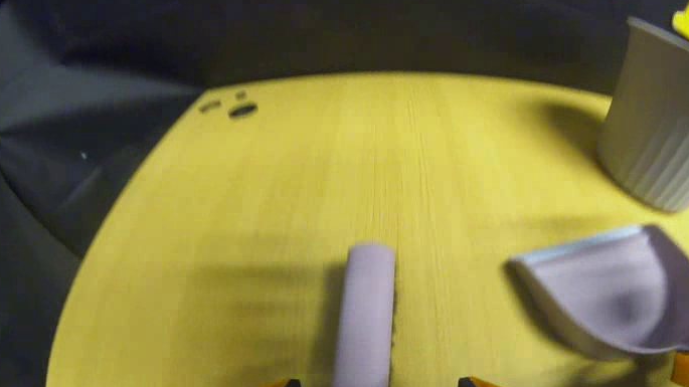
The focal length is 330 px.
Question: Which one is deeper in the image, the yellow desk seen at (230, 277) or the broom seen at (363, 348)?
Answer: yellow desk

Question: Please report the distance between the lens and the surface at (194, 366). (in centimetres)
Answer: 22

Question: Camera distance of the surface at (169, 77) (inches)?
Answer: 23

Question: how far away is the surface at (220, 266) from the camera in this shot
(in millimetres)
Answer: 292

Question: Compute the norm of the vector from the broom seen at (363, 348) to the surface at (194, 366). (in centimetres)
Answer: 16

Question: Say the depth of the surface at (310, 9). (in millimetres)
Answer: 454

